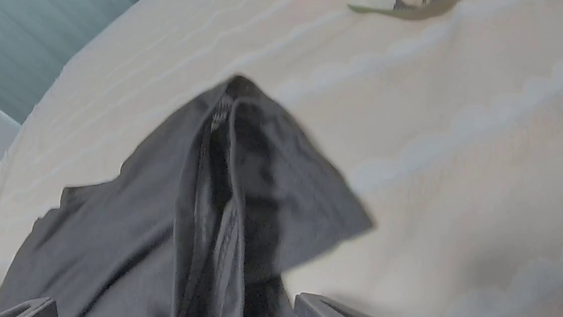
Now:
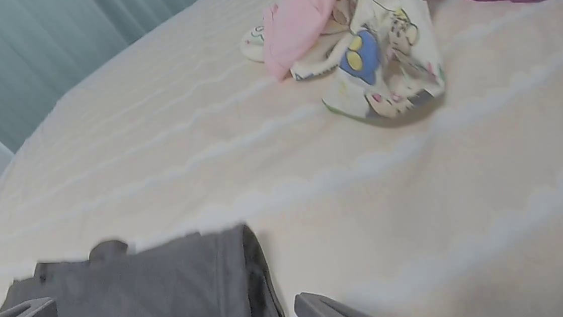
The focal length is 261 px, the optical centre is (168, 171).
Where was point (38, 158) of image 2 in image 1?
[52, 116]
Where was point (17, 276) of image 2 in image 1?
[40, 215]
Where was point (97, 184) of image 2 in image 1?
[120, 116]
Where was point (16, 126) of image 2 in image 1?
[24, 98]
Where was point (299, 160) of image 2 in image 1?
[332, 51]
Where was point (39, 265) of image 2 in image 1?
[66, 190]
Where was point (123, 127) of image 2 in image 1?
[140, 66]
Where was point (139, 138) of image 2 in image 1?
[160, 70]
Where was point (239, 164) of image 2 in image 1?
[271, 65]
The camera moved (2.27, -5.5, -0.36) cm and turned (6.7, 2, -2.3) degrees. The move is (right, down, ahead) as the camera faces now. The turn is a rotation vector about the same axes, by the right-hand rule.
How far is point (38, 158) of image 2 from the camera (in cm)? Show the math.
Match in image 1: (52, 116)
Lens distortion: too large to triangulate
Depth by eye ≈ 74.4 cm
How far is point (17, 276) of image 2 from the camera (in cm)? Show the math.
Match in image 1: (40, 215)
Lens distortion: too large to triangulate
Depth by eye ≈ 33.9 cm
